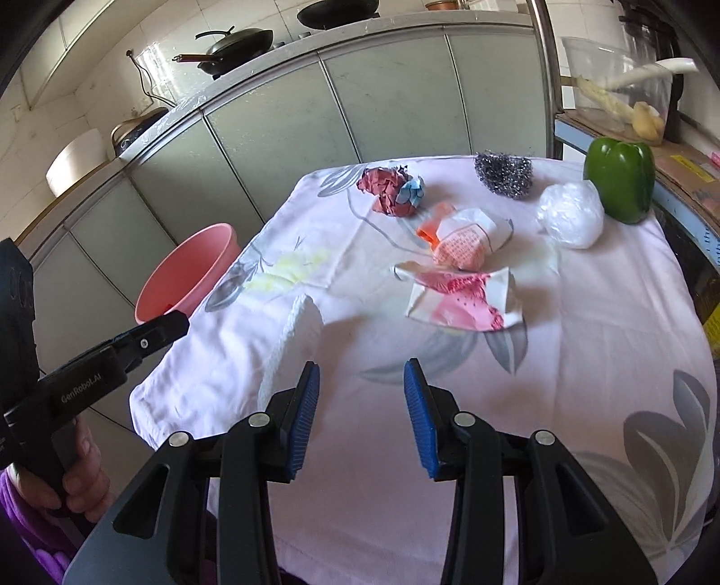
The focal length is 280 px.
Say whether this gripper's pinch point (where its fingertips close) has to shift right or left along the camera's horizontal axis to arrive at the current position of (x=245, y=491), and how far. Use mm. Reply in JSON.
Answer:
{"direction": "left", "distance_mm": 28}

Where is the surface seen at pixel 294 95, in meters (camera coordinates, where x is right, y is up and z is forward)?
(-0.194, 0.598, 0.645)

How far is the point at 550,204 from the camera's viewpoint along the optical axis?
182 mm

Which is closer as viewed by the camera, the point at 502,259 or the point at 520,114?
the point at 502,259

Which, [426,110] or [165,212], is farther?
[165,212]

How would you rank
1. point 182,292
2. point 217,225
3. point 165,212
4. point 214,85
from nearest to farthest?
point 217,225 < point 182,292 < point 214,85 < point 165,212

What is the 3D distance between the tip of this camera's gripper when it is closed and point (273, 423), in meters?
0.06

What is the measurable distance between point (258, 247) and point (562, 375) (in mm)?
345

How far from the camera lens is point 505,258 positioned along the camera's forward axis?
21.2 cm

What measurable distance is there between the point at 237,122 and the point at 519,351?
908mm

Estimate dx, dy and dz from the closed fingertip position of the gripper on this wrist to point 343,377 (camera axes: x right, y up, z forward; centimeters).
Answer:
(-1.3, -2.0, 6.0)

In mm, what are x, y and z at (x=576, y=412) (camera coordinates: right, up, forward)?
(129, -69, 117)

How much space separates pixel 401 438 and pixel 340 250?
0.20 meters

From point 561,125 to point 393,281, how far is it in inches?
17.98

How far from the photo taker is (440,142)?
2.657 ft

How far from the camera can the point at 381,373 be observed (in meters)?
0.18

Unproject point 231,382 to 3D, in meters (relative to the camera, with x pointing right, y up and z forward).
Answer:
(-0.111, -0.074, 0.212)

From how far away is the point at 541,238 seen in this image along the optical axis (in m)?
0.21

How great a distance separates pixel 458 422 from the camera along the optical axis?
0.245 feet

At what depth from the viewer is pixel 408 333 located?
19.7cm

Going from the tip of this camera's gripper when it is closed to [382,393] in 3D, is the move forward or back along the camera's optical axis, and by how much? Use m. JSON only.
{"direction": "forward", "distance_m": 0.043}

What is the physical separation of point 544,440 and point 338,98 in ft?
2.92

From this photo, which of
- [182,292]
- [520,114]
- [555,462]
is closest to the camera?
[555,462]

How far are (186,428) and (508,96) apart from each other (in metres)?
1.16

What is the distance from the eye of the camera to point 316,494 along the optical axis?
0.14 m

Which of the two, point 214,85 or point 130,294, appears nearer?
point 214,85

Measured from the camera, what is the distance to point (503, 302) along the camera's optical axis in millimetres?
146
